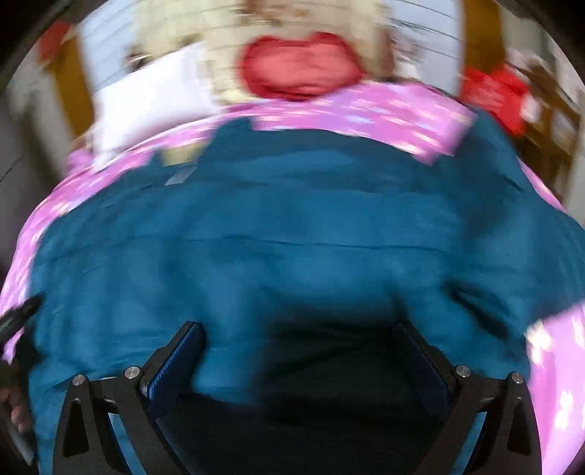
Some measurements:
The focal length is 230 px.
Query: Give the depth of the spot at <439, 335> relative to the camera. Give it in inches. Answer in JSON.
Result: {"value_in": 3.9}
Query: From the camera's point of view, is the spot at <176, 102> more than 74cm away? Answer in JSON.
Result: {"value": false}
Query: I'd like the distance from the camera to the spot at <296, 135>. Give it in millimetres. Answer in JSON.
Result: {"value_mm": 229}
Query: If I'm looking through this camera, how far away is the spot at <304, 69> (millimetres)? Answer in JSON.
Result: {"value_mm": 551}
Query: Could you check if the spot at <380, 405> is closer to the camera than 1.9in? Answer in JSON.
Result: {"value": false}
